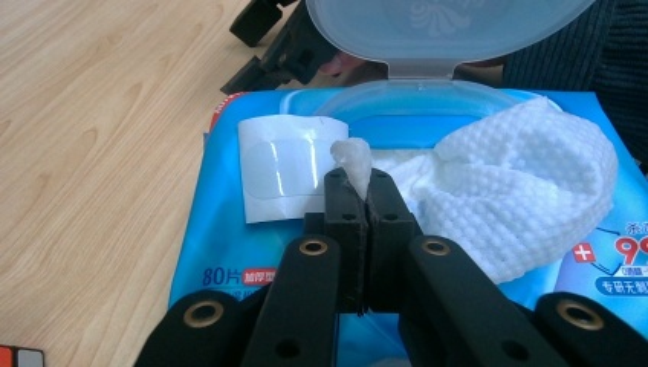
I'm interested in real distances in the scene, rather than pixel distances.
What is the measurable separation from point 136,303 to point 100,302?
2.0cm

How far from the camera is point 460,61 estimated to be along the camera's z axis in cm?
12.8

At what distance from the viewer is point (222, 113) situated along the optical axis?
0.439 feet

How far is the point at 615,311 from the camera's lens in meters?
0.108

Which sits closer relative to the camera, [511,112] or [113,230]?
[511,112]

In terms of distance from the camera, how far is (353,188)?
9.4 cm

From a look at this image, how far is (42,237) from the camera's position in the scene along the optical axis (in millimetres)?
190

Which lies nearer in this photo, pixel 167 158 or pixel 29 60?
pixel 167 158

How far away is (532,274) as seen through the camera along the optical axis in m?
0.111

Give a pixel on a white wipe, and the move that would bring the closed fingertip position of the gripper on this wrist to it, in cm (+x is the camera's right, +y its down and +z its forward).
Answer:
(520,190), offset (5.0, -0.4, -1.2)

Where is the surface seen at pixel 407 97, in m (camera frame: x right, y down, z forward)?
(0.035, -0.035, 0.135)

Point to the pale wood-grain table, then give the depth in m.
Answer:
[92, 115], 0.240 m

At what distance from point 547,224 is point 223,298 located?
0.090 m

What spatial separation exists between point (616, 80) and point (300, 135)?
0.637ft

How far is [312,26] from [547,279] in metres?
0.160

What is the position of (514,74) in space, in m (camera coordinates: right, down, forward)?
(0.120, -0.068, 0.206)

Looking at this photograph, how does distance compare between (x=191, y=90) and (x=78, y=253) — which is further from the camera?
(x=191, y=90)

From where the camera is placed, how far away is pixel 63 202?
7.97 inches

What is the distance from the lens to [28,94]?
25.3cm
